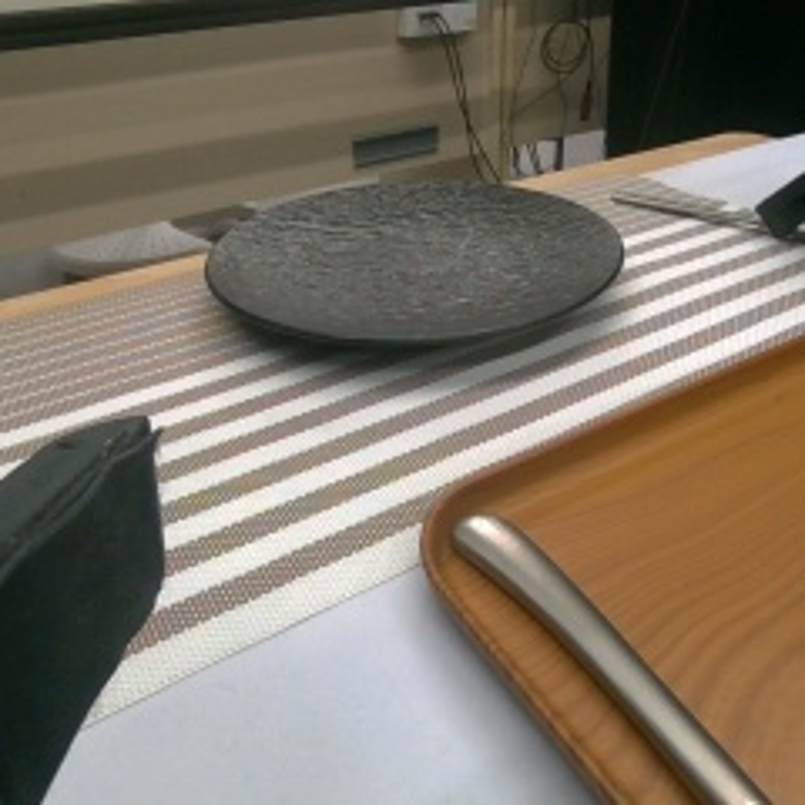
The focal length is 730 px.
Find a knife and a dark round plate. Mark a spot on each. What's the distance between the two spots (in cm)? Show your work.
Knife: at (491, 545), depth ≈ 21.0 cm
Dark round plate: at (417, 263), depth ≈ 38.6 cm
Difference across the image ≈ 11.6 cm
Depth difference = 38.6 − 21.0 = 17.6 cm
Distance = √(difference across the image² + depth difference²) = √(11.6² + 17.6²) = 21.1 cm
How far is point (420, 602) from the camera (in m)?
0.203
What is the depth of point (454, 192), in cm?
44.2
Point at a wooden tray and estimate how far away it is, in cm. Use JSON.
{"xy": [665, 501], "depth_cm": 22.9}
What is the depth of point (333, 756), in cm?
16.6
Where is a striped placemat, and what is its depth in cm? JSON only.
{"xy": [320, 434], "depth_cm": 27.2}
